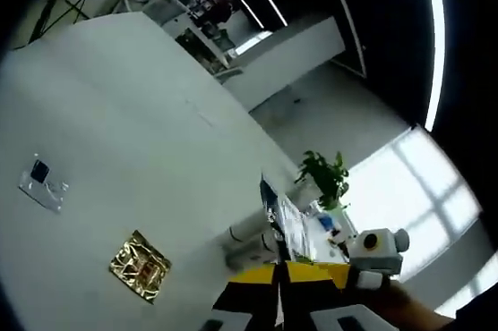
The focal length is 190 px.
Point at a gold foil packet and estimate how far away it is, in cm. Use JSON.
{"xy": [141, 266], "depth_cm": 15.7}
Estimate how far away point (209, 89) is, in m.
0.783
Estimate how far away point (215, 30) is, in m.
2.522
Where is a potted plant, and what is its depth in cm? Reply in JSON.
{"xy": [324, 174], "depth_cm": 110.7}
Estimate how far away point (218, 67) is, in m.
2.841
